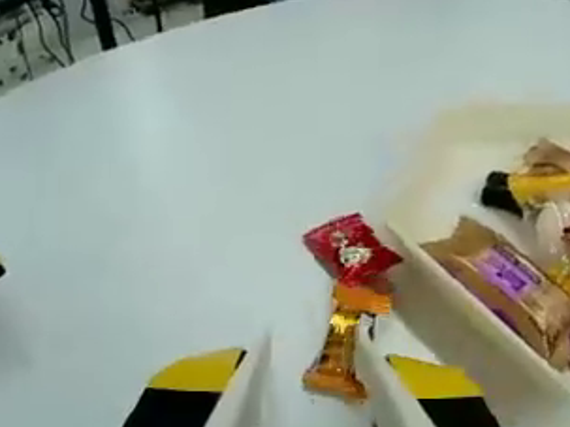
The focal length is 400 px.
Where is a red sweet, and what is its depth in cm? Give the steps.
Position in the image: (345, 243)
Edges: (327, 271), (371, 229)
Size in pixels = √((371 − 327)² + (271 − 229)²) = 61 px
True size ≈ 2.9 cm
Distance = focal length × true size / size in pixels = 400 × 2.9 / 61 = 19.0 cm
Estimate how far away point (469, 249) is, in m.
0.155
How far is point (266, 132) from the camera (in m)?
0.287
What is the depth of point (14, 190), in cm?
24.8
